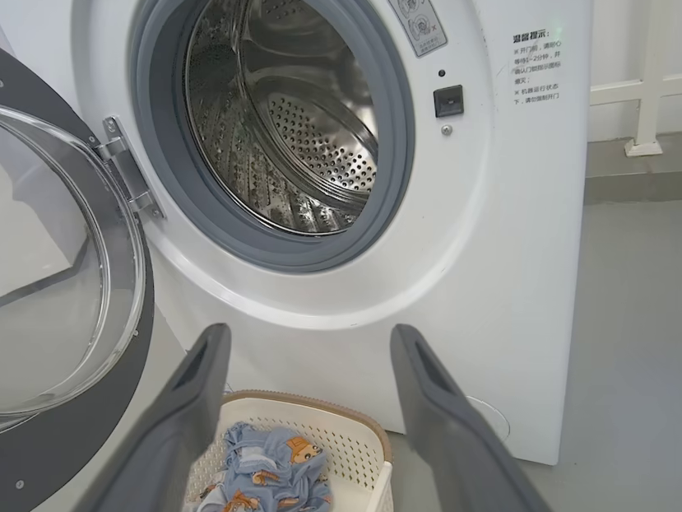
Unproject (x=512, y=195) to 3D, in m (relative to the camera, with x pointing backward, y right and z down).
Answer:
(-0.323, 0.130, -0.046)

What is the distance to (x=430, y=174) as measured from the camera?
35.8cm

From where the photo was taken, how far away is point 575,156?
0.967 ft

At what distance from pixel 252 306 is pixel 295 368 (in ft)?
0.366

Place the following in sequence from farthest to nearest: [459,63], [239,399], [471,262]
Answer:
[239,399] → [471,262] → [459,63]

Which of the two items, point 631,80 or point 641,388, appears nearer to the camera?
point 641,388

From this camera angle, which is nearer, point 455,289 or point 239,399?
point 455,289

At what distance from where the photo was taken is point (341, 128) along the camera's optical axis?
26.20 inches

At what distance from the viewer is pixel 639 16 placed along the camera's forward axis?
0.877 m

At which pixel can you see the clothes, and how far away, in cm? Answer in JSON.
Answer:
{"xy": [265, 493], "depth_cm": 43.7}

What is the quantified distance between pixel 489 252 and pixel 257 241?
271 mm

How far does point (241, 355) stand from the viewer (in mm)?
600

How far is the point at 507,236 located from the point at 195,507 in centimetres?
46.3

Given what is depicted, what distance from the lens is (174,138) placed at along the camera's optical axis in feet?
1.550

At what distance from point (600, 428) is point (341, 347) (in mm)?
349

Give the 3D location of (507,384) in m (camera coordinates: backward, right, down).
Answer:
(-0.430, 0.171, 0.133)

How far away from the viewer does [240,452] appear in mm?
489

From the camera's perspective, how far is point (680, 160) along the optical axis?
3.074 feet
